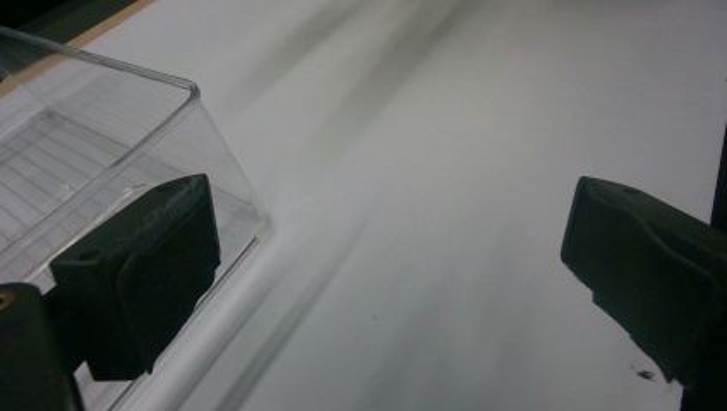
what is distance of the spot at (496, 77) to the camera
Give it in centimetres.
Around 22.7 cm

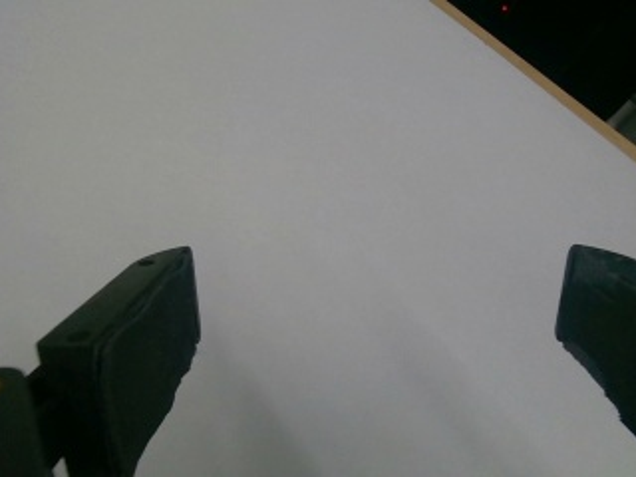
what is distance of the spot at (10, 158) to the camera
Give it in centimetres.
Around 17.2 cm

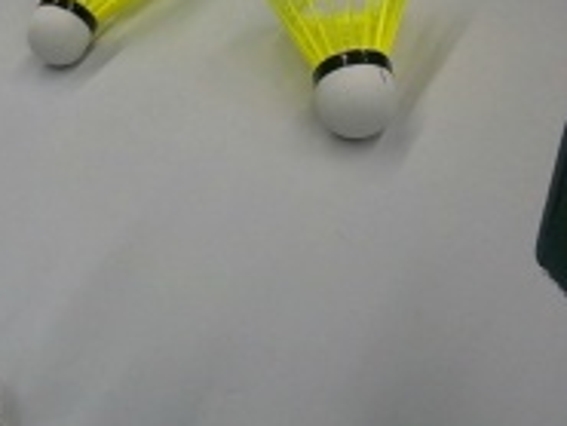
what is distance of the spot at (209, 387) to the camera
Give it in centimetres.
Around 17.6 cm

